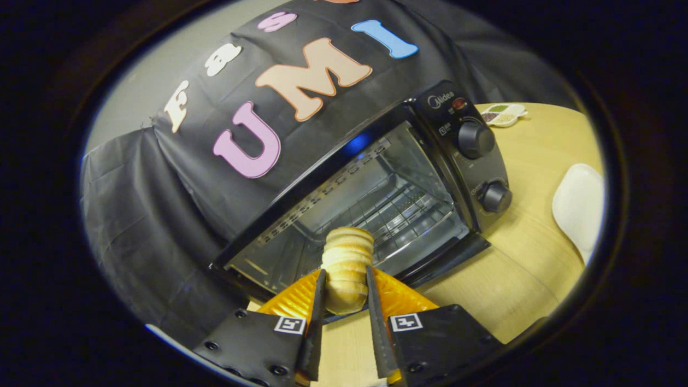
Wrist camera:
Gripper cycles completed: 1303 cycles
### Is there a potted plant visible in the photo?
No, there is no potted plant visible in the photo.

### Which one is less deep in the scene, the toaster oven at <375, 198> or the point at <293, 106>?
the toaster oven at <375, 198>

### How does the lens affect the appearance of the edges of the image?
Fisheye distortion with dark, rounded edges.

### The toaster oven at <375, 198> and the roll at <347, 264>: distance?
0.244 m

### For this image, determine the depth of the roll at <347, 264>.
0.131 m

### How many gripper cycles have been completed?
1303 cycles

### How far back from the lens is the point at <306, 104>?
0.551 m

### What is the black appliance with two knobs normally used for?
It is normally used for toasting, baking or heating food.

